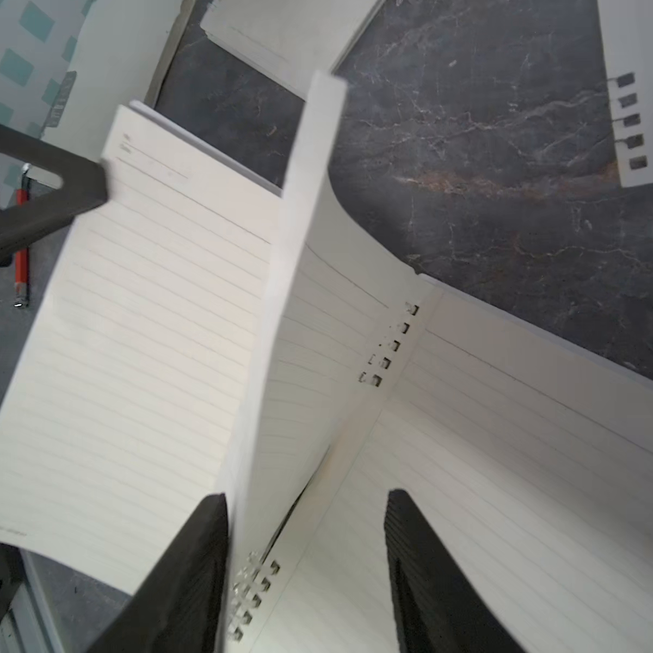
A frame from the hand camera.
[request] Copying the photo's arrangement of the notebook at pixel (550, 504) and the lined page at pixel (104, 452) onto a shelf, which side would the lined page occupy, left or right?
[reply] Left
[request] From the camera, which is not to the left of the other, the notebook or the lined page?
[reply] The notebook
